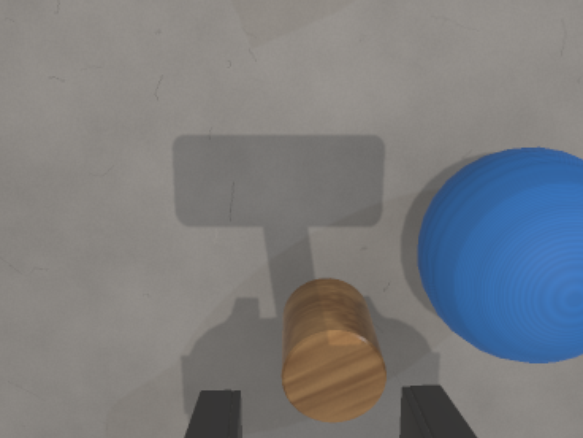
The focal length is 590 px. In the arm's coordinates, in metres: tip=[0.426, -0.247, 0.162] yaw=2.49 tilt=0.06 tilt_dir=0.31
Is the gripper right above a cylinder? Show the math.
Cylinder: pixel (330, 353)
Spot straight below the gripper: (306, 250)
Offset right in the image ~ 0.007 m
Offset up in the image ~ -0.019 m
Image right, in the arm's axes = (cos(yaw), sin(yaw)) = (cos(2.49), sin(2.49)) = (-0.795, 0.606)
Image up, in the arm's axes = (-sin(yaw), cos(yaw)) = (-0.606, -0.795)
Move = offset right * image right + offset up * image up = 0.007 * (-0.795, 0.606) + (-0.019) * (-0.606, -0.795) = (0.006, 0.019) m
Goal = tip + move = (0.426, -0.247) + (0.006, 0.019) = (0.432, -0.228) m
Length of the move = sqrt(0.006**2 + 0.019**2) = 0.01992 m
Lined up (within 0.02 m)? 0.01992 < 0.02, so yes
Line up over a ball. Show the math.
Ball: pixel (533, 254)
Spot straight below the gripper: (306, 250)
Offset right in the image ~ 0.058 m
Offset up in the image ~ 0.021 m
Image right, in the arm's axes = (cos(yaw), sin(yaw)) = (cos(2.49), sin(2.49)) = (-0.795, 0.606)
Image up, in the arm's axes = (-sin(yaw), cos(yaw)) = (-0.606, -0.795)
Move = offset right * image right + offset up * image up = 0.058 * (-0.795, 0.606) + 0.021 * (-0.606, -0.795) = (-0.059, 0.018) m
Goal = tip + move = (0.426, -0.247) + (-0.059, 0.018) = (0.367, -0.229) m
Length of the move = sqrt((-0.059)**2 + 0.018**2) = 0.062 m
Lined up to begin with (within 0.02 m)? 0.062 >= 0.02, so no
